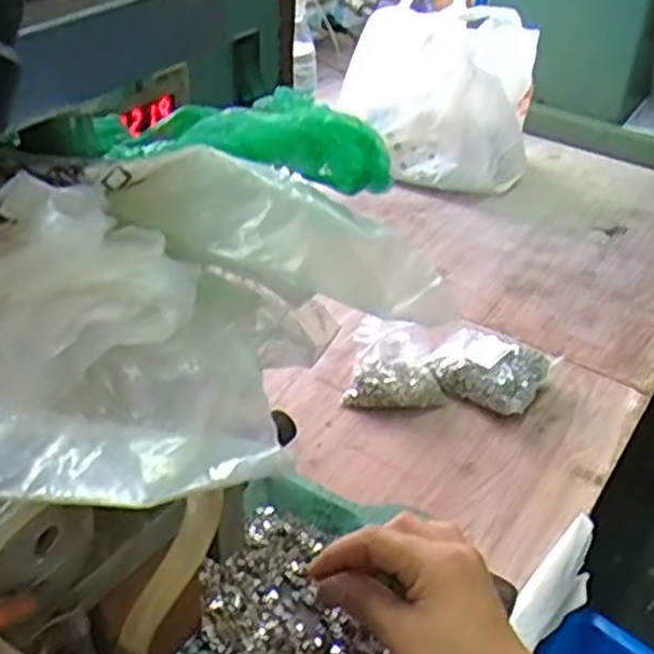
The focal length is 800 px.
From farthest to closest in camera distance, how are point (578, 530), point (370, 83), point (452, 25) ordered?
point (370, 83)
point (452, 25)
point (578, 530)

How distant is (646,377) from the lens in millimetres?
733

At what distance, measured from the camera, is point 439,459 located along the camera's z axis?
626mm

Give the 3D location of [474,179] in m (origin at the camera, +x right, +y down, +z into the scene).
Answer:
(0.181, -0.181, 0.974)

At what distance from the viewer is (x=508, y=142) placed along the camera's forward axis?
37.75 inches

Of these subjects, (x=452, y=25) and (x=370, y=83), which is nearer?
(x=452, y=25)

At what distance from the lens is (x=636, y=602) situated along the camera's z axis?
139.8 centimetres

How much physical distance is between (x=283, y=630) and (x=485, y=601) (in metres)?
0.118

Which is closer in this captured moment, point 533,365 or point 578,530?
point 578,530

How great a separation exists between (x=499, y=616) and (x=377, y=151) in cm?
29.4

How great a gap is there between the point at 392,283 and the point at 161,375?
0.046 m

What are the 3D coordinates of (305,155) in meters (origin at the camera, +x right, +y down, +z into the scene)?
(-0.004, -0.036, 0.166)

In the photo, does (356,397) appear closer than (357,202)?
Yes

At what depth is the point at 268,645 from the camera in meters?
0.429

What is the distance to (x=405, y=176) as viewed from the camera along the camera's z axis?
98.0cm

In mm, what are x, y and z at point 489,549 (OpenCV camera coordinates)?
(115, 157, 562)

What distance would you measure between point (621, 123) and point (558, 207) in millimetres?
180

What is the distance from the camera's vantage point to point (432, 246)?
87.1cm

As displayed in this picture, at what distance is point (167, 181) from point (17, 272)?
3.7 cm

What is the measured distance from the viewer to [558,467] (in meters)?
0.631

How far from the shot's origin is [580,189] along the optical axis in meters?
1.001

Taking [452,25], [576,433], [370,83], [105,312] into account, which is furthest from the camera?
[370,83]

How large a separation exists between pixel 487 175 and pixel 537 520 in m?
0.504
